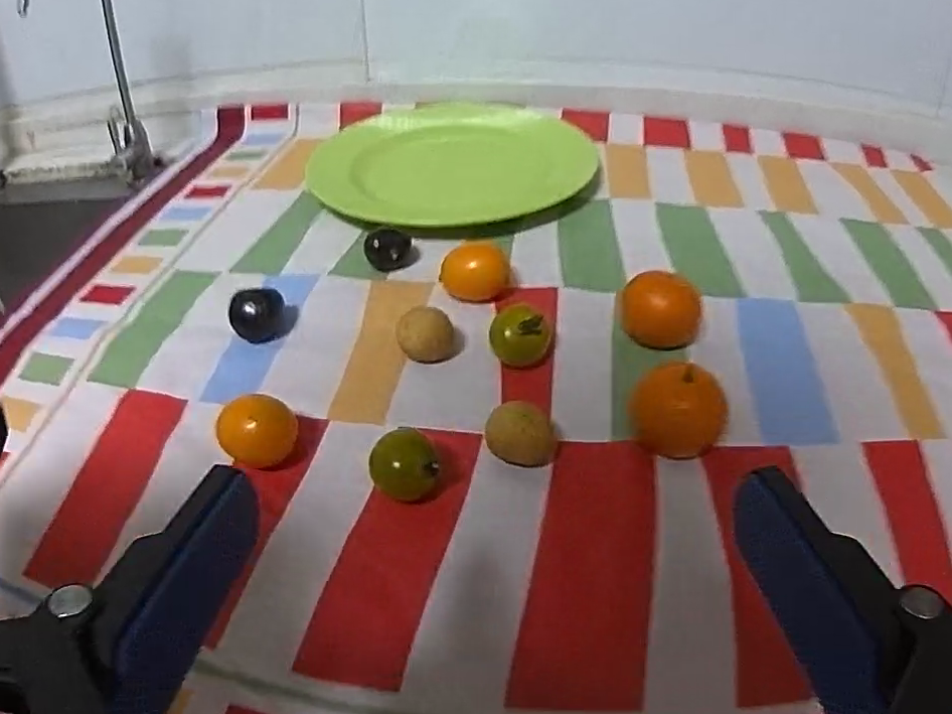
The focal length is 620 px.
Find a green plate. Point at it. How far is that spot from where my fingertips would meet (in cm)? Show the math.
Where the fingertips would meet: pixel (502, 462), depth ~ 12.9 cm
Green plate: pixel (445, 163), depth ~ 47.9 cm
Ahead = object depth - fingertip depth = 47.9 - 12.9 = 35.0 cm
Right of the fingertips ~ -4.2 cm
Down from the fingertips ~ -13.7 cm
Distance = sqrt(ahead**2 + right**2 + down**2) = sqrt(35.0**2 + (-4.2)**2 + (-13.7)**2) = 37.8 cm
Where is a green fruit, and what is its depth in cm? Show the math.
Position in the image: (406, 468)
Edges: (374, 444), (435, 485)
Size in the image = sqrt((435 - 374)**2 + (485 - 444)**2) = 73 px
Physical size ~ 2.8 cm
Depth = focal length * physical size / size in the image = 620 * 2.8 / 73 = 23.8 cm
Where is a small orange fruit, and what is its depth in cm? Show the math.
Position in the image: (679, 405)
Edges: (633, 423), (725, 397)
Size in the image = sqrt((725 - 633)**2 + (423 - 397)**2) = 96 px
Physical size ~ 3.9 cm
Depth = focal length * physical size / size in the image = 620 * 3.9 / 96 = 25.2 cm
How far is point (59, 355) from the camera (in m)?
0.297
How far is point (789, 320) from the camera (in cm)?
31.7
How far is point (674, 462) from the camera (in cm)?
24.3
